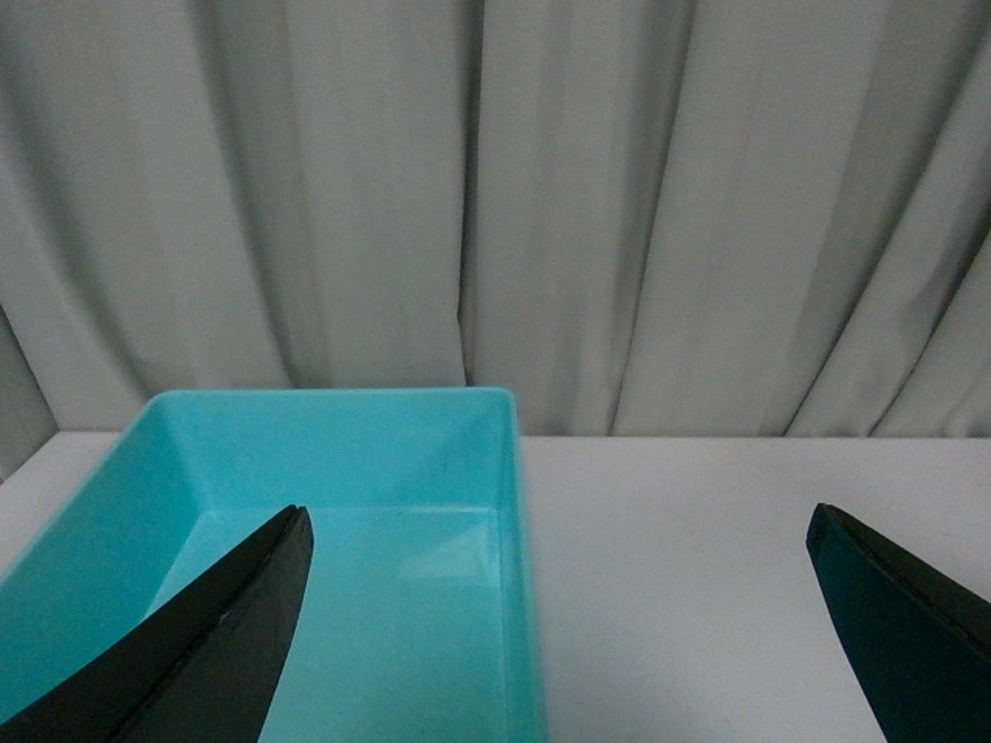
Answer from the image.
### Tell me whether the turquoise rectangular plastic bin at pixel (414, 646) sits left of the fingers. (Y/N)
Y.

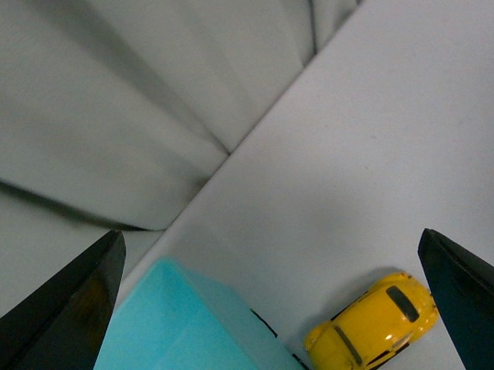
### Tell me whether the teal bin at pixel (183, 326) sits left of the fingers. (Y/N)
Y.

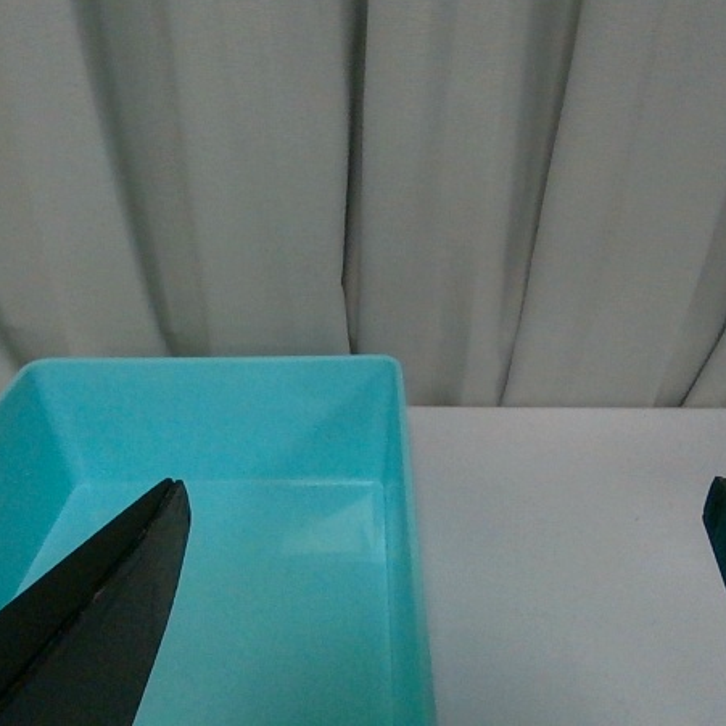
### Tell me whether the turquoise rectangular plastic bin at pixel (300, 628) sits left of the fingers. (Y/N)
Y.

